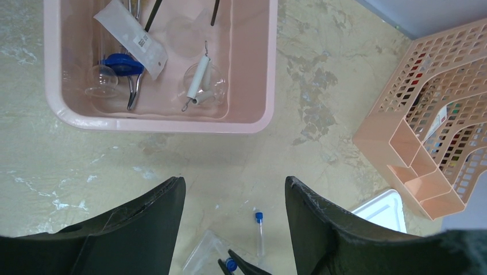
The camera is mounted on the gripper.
Which half of the picture (right or left) would you mask so that the white packet at 113,16 disappears?

left

Going to the white packet at 113,16 and then back again, does the gripper move leftward first, in the camera's view?

yes

